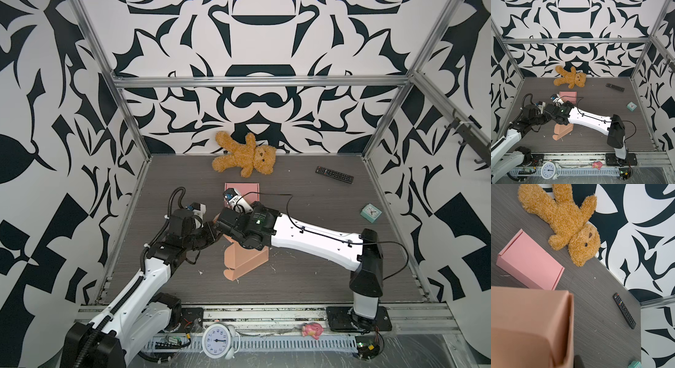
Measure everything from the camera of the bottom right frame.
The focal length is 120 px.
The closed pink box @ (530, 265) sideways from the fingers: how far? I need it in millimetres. Left 98 mm.
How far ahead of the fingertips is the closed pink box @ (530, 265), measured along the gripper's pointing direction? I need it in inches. 9.7 in.
